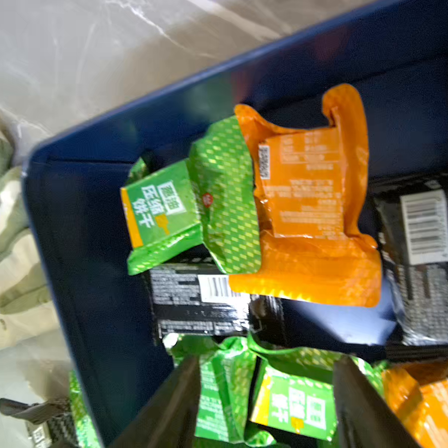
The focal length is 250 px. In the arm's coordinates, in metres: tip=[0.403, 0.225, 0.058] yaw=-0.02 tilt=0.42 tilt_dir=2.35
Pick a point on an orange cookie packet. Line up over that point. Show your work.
Orange cookie packet: at (320, 265)
Where the gripper would land: (283, 315)
Error right in the image ≈ 0.018 m
Error up in the image ≈ 0.029 m
Image right, in the arm's axes = (cos(yaw), sin(yaw)) = (cos(-0.02), sin(-0.02)) = (1.000, -0.020)
Image up, in the arm's axes = (-sin(yaw), cos(yaw)) = (0.020, 1.000)
Move = error right × image right + error up × image up = 0.018 × (1.000, -0.020) + 0.029 × (0.020, 1.000) = (0.019, 0.029) m
Target = tip + move = (0.403, 0.225) + (0.019, 0.029) = (0.422, 0.254) m
Length of the move = √(0.019² + 0.029²) = 0.035 m
Lined up before moving (within 0.02 m)? 0.035 ≥ 0.02, so no
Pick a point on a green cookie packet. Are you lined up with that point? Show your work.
Green cookie packet: at (229, 360)
Where the gripper would land: (283, 315)
Error right in the image ≈ -0.027 m
Error up in the image ≈ -0.022 m
Image right, in the arm's axes = (cos(yaw), sin(yaw)) = (cos(-0.02), sin(-0.02)) = (1.000, -0.020)
Image up, in the arm's axes = (-sin(yaw), cos(yaw)) = (0.020, 1.000)
Move = error right × image right + error up × image up = -0.027 × (1.000, -0.020) + (-0.022) × (0.020, 1.000) = (-0.027, -0.021) m
Target = tip + move = (0.403, 0.225) + (-0.027, -0.021) = (0.376, 0.204) m
Length of the move = √((-0.027)² + (-0.021)²) = 0.034 m
Lined up (within 0.02 m)? 0.034 ≥ 0.02, so no
